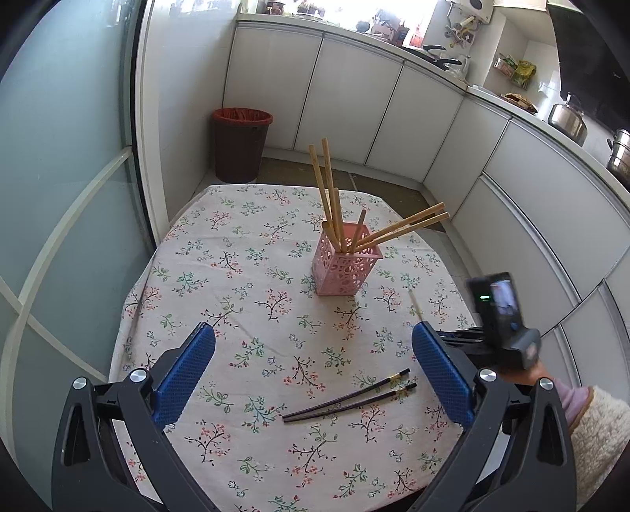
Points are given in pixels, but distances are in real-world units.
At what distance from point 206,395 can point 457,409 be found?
0.279 meters

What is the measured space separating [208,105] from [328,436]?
43.11 inches

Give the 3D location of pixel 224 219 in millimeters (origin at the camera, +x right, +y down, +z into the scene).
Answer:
(-180, -75, 454)

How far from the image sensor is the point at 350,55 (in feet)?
2.672

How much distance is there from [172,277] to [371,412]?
0.355 m

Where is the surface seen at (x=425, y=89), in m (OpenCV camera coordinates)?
(0.565, -0.862, 0.924)

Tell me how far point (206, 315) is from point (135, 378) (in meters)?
0.276

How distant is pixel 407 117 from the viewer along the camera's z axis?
1053 mm

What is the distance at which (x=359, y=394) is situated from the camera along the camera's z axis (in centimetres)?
28.7

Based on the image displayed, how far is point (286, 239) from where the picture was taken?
460 millimetres

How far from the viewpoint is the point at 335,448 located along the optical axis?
0.230 metres

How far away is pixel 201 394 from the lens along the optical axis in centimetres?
23.8

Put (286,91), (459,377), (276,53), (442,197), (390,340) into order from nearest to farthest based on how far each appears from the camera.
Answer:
1. (459,377)
2. (390,340)
3. (276,53)
4. (286,91)
5. (442,197)

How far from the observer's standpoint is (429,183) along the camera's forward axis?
129.9 centimetres

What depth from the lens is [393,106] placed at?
1.014 metres

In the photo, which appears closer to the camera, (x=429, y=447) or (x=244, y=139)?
(x=429, y=447)

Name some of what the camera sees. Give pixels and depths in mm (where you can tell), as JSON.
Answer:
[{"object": "brown bin", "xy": [241, 146], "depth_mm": 879}, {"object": "fleece sleeve", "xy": [599, 437]}, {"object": "glass door", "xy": [59, 158]}, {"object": "table", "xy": [244, 276], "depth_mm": 378}, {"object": "pink perforated holder", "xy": [347, 264], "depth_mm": 341}]

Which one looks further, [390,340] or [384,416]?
[390,340]
